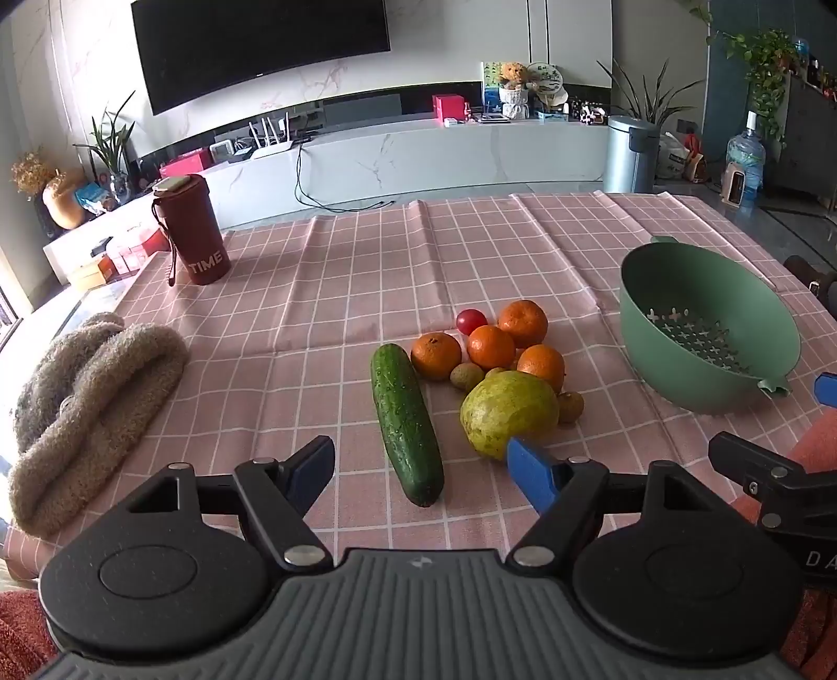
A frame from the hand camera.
The width across the cucumber works out to 4 centimeters.
Out of the red cherry tomato and the cucumber, the one further from the camera is the red cherry tomato.
The scene depth at the fuzzy beige hat is 28 centimeters.
